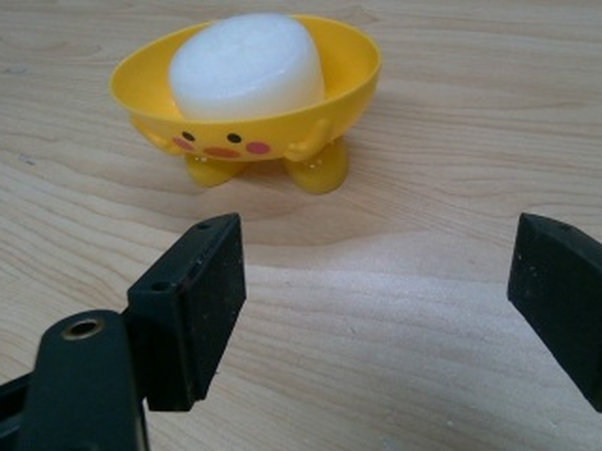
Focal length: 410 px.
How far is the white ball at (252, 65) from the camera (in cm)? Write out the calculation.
Physical size ≈ 6.1 cm
Edge pixels: (171, 77), (316, 56)
Size in the image = sqrt((316 - 171)^2 + (77 - 56)^2) = 147 px
Distance = focal length * physical size / size in the image = 410 * 6.1 / 147 = 17.0 cm
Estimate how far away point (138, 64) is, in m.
0.200
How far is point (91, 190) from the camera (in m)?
0.231
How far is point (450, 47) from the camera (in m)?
0.252
